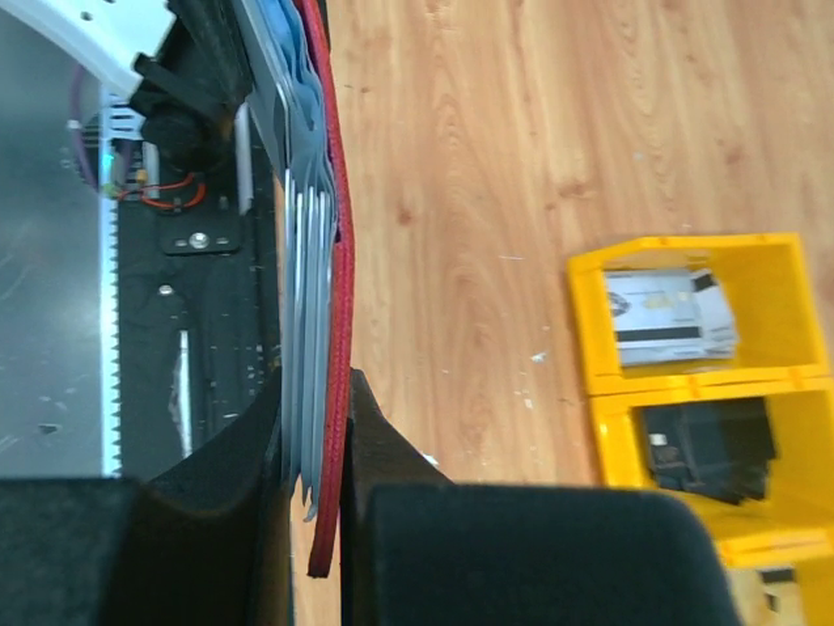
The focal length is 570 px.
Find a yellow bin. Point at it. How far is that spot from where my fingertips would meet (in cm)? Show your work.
Where the fingertips would meet: pixel (321, 382), depth ≈ 14.9 cm
Yellow bin: pixel (756, 262), depth ≈ 48.1 cm
Forward = object depth - fingertip depth = 48.1 - 14.9 = 33.2 cm
Right of the fingertips ≈ 36.1 cm
Down from the fingertips ≈ -5.9 cm
Straight-line distance = √(forward² + right² + down²) = √(33.2² + 36.1² + (-5.9)²) = 49.4 cm
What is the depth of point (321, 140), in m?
0.10
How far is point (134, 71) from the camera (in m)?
0.35
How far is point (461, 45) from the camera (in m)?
0.56
